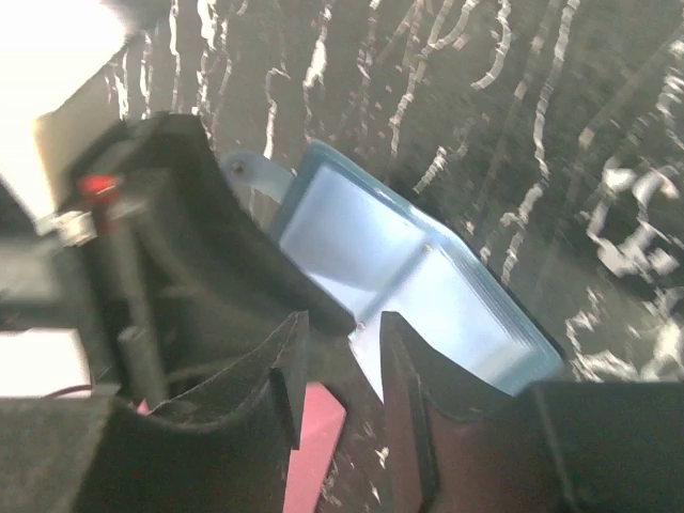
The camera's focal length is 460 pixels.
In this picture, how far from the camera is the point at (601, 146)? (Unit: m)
Approx. 0.173 meters
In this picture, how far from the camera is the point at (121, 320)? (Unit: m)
Approx. 0.162 meters
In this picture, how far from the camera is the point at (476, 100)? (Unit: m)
Approx. 0.205 meters
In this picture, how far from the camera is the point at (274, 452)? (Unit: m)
Approx. 0.088 meters
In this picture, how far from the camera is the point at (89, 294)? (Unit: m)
Approx. 0.151 meters
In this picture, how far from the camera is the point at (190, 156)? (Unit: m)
Approx. 0.175 meters
